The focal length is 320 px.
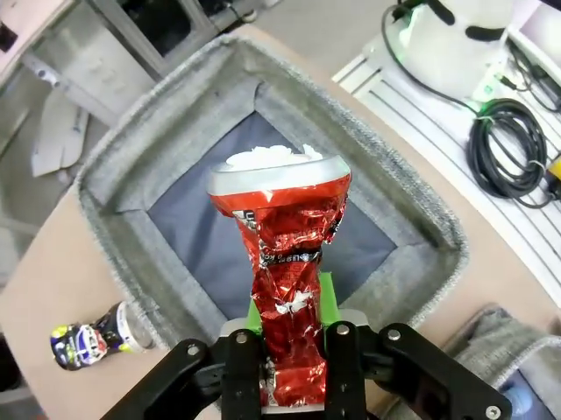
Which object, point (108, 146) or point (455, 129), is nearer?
point (108, 146)

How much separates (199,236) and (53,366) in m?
0.29

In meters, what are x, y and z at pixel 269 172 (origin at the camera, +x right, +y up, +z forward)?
(-0.003, 0.013, 0.100)

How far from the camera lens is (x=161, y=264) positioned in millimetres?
305

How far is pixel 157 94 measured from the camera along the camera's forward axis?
27.2cm

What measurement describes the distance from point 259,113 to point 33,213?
5.080ft

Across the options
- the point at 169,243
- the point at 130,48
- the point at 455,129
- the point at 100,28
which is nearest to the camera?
the point at 169,243

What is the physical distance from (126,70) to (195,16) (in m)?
0.37

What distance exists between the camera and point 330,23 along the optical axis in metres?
1.28

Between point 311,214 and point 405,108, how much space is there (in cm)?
42.7

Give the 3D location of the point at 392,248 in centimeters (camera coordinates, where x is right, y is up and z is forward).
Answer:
(10.2, -3.1, 27.6)

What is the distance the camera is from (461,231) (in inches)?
7.83

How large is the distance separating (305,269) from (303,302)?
0.038ft

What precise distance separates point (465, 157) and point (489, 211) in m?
0.09

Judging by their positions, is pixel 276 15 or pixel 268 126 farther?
pixel 276 15

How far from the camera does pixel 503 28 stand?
0.27 m

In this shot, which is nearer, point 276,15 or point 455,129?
point 455,129

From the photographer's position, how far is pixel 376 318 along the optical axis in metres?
0.26

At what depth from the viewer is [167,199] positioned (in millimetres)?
325

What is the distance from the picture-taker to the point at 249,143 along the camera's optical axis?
12.59 inches

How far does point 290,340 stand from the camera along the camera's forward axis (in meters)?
0.10

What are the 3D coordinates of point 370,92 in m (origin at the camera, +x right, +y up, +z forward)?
(0.143, 0.196, 0.468)

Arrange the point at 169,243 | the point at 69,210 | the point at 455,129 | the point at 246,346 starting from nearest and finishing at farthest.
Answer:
the point at 246,346, the point at 169,243, the point at 69,210, the point at 455,129
